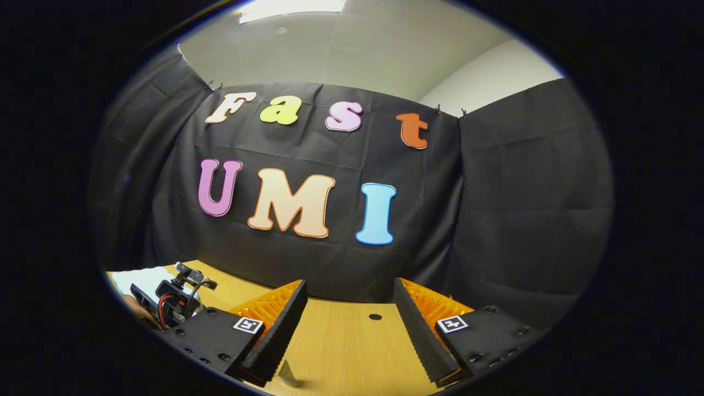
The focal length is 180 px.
Who's farther from the camera here, the surface at (252, 120) or the surface at (484, 276)? Reply in plain English.
Answer: The surface at (252, 120), by depth.
Who's farther from the camera here, the surface at (403, 99) or the surface at (302, 124)? Reply in plain English.
Answer: The surface at (403, 99), by depth.
i need the depth for the surface at (449, 179)
Reply in plain English.
Answer: 857 millimetres from the camera.
Report the point-to-point distance between the surface at (245, 112) and the surface at (302, 124). Reply in plain English.
Answer: approx 419 millimetres
